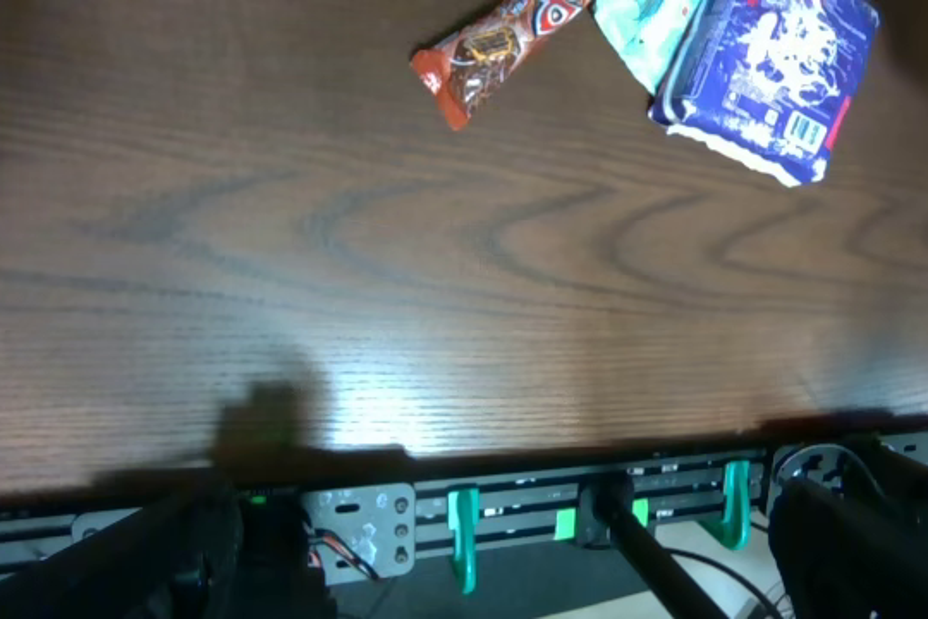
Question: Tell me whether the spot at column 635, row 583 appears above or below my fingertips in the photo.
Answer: In the photo, the spot at column 635, row 583 is below the fingertips.

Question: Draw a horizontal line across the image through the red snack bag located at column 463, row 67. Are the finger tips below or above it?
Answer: The finger tips appear below the red snack bag located at column 463, row 67 in the image.

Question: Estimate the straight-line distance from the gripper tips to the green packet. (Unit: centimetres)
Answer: Distance is 36.0 centimetres.

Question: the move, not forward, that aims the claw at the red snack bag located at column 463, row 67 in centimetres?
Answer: 2.6 centimetres left and 5.5 centimetres up.

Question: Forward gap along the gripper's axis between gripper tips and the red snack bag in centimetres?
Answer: About 30.9 centimetres, forward only.

